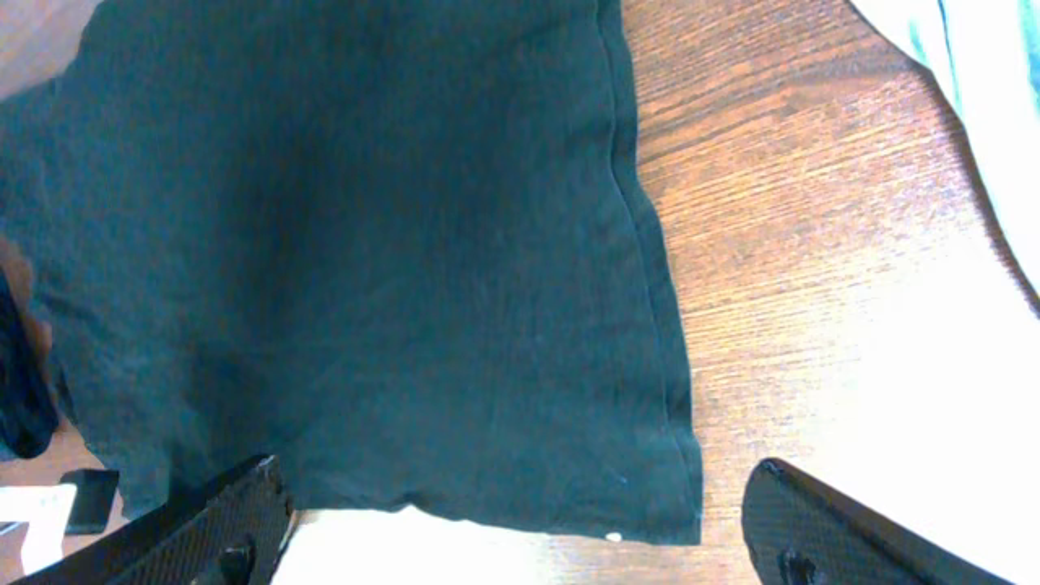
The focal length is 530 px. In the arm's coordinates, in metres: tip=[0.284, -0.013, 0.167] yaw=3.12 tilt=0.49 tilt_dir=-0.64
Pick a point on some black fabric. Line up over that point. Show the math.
Black fabric: at (330, 218)
Spot straight below the gripper: (662, 313)
Offset right in the image: about -0.205 m
Offset up in the image: about 0.043 m
Image right, in the arm's axes = (cos(yaw), sin(yaw)) = (cos(3.12), sin(3.12)) = (-1.000, 0.022)
Image up, in the arm's axes = (-sin(yaw), cos(yaw)) = (-0.022, -1.000)
Move = offset right * image right + offset up * image up = -0.205 * (-1.000, 0.022) + 0.043 * (-0.022, -1.000) = (0.204, -0.048) m
Goal = tip + move = (0.284, -0.013) + (0.204, -0.048) = (0.488, -0.061) m
Length of the move = sqrt(0.204^2 + (-0.048)^2) = 0.210 m
Lined up already (within 0.02 m)? 0.210 >= 0.02, so no
